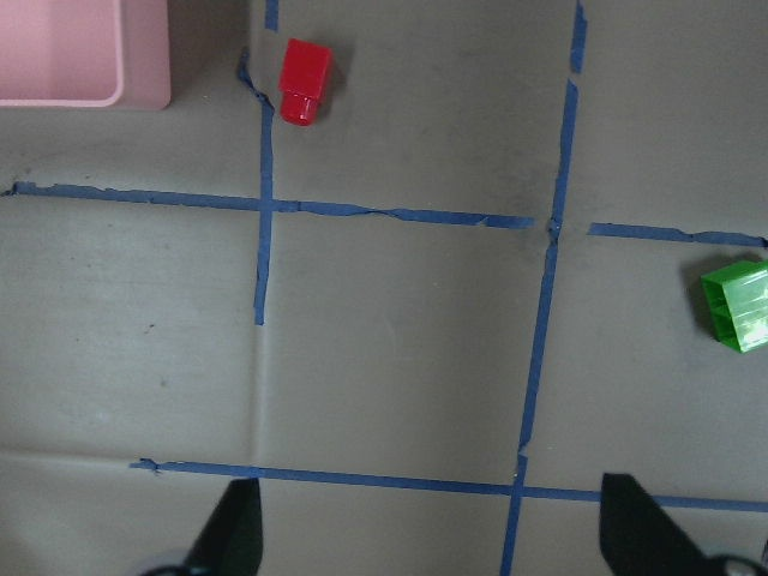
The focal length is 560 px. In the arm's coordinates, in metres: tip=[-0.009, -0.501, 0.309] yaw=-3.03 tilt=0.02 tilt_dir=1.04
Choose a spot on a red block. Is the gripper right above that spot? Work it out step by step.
Red block: pixel (305, 77)
Going straight down, the gripper lands at: (405, 309)
Offset right in the image ≈ -0.071 m
Offset up in the image ≈ 0.181 m
Image right, in the arm's axes = (cos(yaw), sin(yaw)) = (cos(-3.03), sin(-3.03)) = (-0.994, -0.111)
Image up, in the arm's axes = (-sin(yaw), cos(yaw)) = (0.111, -0.994)
Move = offset right × image right + offset up × image up = -0.071 × (-0.994, -0.111) + 0.181 × (0.111, -0.994) = (0.091, -0.172) m
Target = tip + move = (-0.009, -0.501) + (0.091, -0.172) = (0.082, -0.673) m
Length of the move = √(0.091² + (-0.172)²) = 0.195 m
Lined up (within 0.02 m)? 0.195 ≥ 0.02, so no
